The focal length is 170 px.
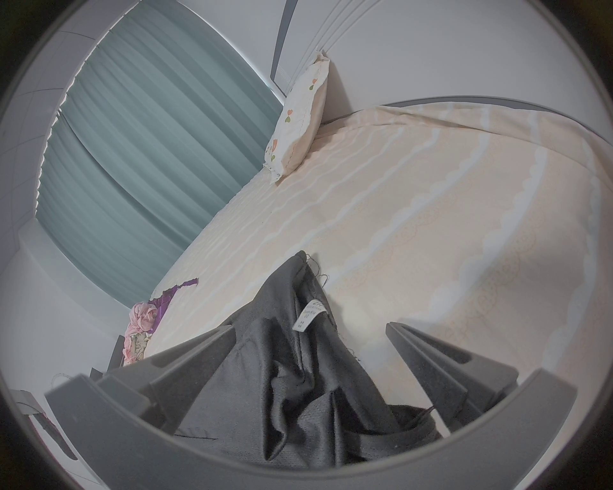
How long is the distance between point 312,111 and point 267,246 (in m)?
0.42

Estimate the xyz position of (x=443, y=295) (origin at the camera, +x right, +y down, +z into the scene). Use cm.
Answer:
(9.0, 3.3, 8.5)

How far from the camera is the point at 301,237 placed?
0.23 m

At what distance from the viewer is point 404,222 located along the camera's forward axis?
140 mm

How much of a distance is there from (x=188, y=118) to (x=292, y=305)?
1.66 metres

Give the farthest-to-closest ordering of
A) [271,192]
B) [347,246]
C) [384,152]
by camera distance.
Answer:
[271,192] > [384,152] > [347,246]

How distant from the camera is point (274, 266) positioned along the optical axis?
0.22m

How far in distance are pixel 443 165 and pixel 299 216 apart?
0.21m

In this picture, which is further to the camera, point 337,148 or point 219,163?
point 219,163

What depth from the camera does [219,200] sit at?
1417 mm

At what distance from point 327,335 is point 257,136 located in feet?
5.15

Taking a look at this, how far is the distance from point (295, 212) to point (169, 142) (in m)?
1.57

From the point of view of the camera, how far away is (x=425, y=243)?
115 mm

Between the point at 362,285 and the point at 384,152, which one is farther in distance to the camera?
the point at 384,152

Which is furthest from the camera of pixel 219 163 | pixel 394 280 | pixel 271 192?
pixel 219 163

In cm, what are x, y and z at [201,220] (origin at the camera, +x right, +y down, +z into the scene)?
(-100.7, -23.7, 145.0)

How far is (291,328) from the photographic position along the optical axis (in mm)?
110

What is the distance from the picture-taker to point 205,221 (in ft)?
4.81

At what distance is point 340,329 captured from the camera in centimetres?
11.6

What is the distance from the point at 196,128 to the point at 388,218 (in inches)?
63.49

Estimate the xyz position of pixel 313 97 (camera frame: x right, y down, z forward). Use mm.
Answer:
(24, -429, 384)

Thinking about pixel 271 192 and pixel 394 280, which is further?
pixel 271 192

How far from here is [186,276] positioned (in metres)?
0.58
